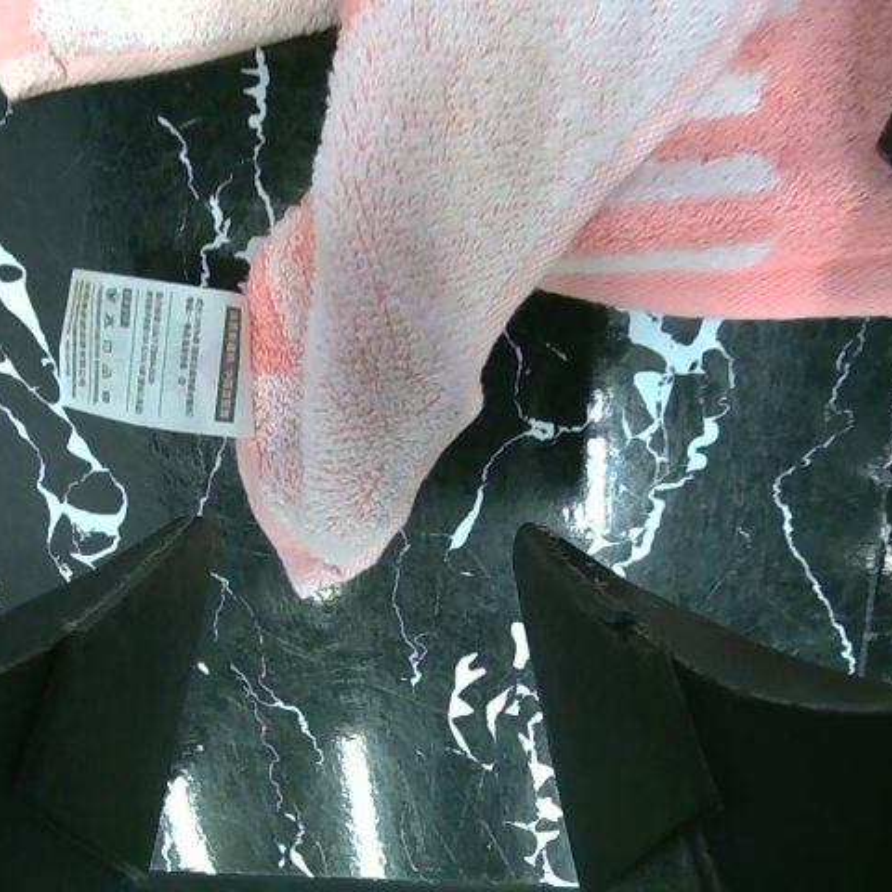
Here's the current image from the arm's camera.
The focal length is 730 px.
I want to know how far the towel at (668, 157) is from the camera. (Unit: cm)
13.8 centimetres.
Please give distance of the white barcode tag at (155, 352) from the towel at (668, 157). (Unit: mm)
Looks like 109 millimetres.
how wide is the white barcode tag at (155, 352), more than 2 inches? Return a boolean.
false
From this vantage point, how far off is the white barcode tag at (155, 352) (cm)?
The depth is 15.1 centimetres.
